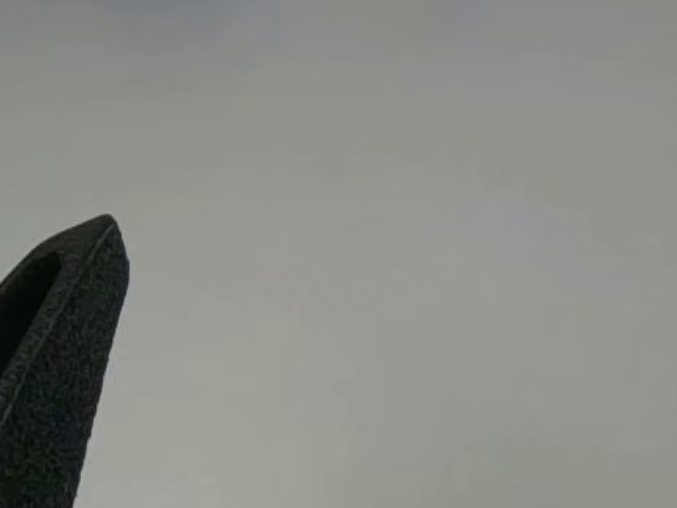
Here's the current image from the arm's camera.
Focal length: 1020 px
Estimate, in the real 3D scene, the distance from pixel (75, 159) to pixel (470, 41). (in m) Tell me briefly.
Answer:
It's about 0.171 m.
Estimate, in the real 3D scene, the distance from pixel (344, 100) to pixel (514, 228). (in m) Tell me briefly.
Answer:
It's about 0.108 m.
Estimate, in the real 3D scene, the distance from pixel (253, 182) to pixel (432, 48). (in m) Tell me briefly.
Answer:
It's about 0.115 m.
camera to pixel (470, 41) distance pls
(in m) Tell me briefly.
Answer:
0.439 m from the camera.
What's the camera's distance to pixel (171, 227)? (in m) Tell me briefly.
Answer:
Depth: 0.357 m.
Range to pixel (344, 100)? (in m) Tell me briefly.
Answer:
0.411 m, roughly.
the depth at pixel (432, 48)? (in m) Tell me briefly.
Answer:
Roughly 0.438 m from the viewpoint.
